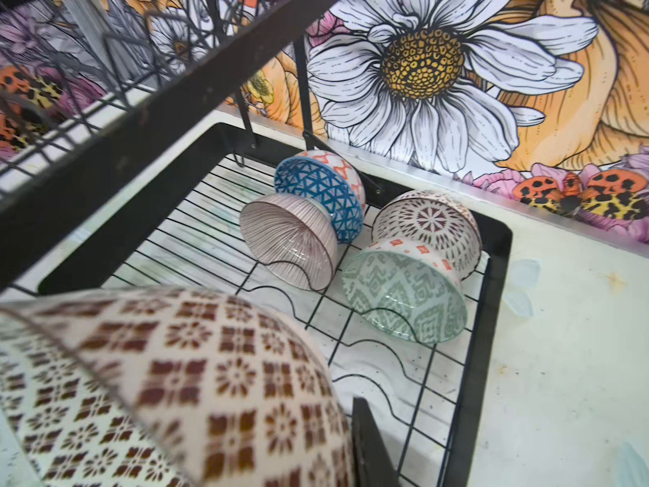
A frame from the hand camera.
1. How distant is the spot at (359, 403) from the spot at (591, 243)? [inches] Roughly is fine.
17
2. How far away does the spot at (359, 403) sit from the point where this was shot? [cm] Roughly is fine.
9
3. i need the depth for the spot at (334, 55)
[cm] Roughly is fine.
40
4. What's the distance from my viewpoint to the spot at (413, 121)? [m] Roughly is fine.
0.41
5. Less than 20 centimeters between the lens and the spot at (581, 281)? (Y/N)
N.
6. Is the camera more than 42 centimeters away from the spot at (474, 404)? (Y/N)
N.
